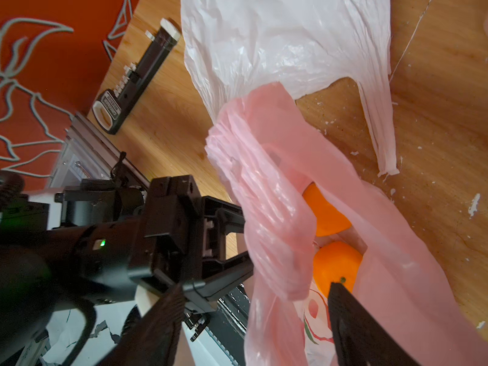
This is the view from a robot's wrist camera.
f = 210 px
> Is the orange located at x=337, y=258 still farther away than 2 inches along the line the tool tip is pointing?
Yes.
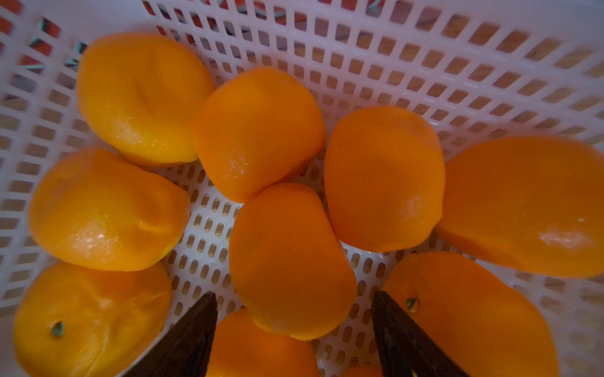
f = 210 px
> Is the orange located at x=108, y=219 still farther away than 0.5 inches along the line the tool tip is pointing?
Yes.
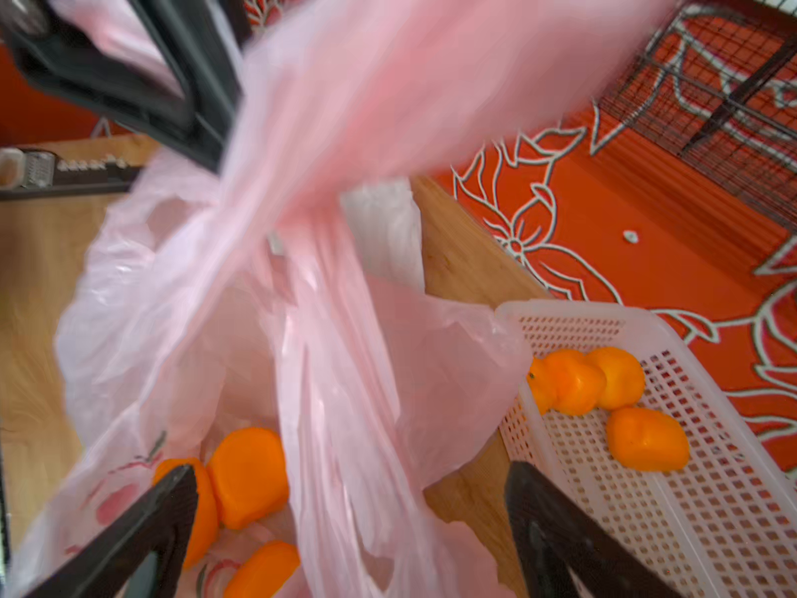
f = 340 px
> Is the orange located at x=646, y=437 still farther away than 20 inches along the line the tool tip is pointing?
No.
